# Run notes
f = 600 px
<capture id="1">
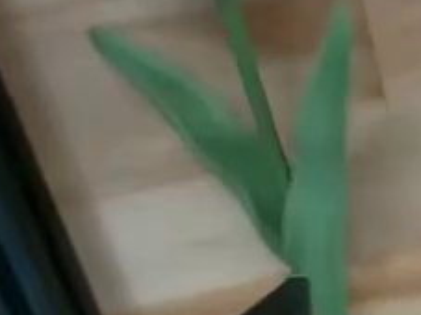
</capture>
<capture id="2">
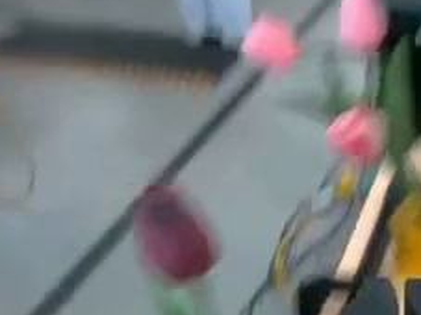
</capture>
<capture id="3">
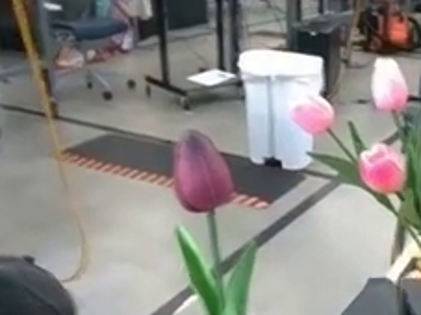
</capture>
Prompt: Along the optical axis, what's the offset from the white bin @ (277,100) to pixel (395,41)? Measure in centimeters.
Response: 229.5 cm

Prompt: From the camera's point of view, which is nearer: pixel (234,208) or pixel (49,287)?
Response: pixel (49,287)

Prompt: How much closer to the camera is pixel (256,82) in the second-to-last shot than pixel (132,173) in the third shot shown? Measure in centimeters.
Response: 57.2 cm

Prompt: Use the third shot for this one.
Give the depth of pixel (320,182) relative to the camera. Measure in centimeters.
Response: 327.9 cm

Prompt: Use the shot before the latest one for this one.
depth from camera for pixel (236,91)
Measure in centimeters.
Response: 289.2 cm

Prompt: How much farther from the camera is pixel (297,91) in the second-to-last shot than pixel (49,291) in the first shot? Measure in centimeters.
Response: 262.3 cm

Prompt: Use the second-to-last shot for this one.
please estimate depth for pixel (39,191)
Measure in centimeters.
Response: 244.3 cm

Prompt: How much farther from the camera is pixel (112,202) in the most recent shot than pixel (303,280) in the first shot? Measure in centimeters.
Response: 304.3 cm

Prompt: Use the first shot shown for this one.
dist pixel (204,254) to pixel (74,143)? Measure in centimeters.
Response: 5.0 cm

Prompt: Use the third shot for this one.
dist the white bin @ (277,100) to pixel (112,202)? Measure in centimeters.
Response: 102.8 cm

